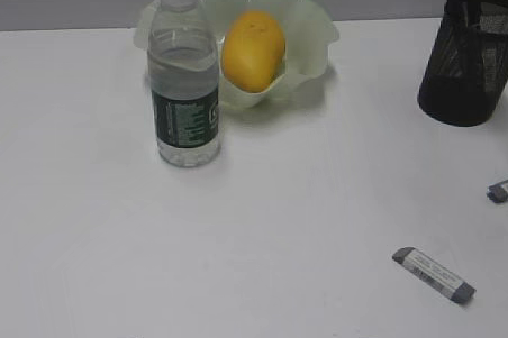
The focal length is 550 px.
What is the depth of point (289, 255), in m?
0.446
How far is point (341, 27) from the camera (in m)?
0.703
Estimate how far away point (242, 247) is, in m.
0.450
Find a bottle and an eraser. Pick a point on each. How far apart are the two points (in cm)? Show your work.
Bottle: pixel (182, 54), depth ≈ 43.0 cm
Eraser: pixel (450, 284), depth ≈ 41.9 cm
Offset across the image ≈ 26.9 cm
Depth offset = 43.0 - 41.9 = 1.1 cm
Straight-line distance = sqrt(offset across the image^2 + depth offset^2) = sqrt(26.9^2 + 1.1^2) = 26.9 cm
